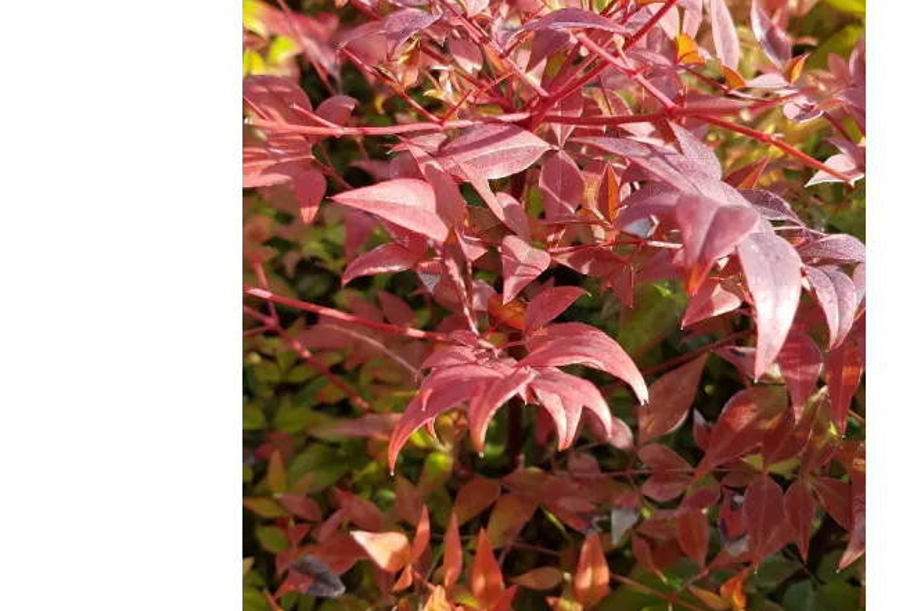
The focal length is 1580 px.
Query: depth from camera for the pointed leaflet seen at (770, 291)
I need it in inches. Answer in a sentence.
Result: It's about 15.9 inches away.
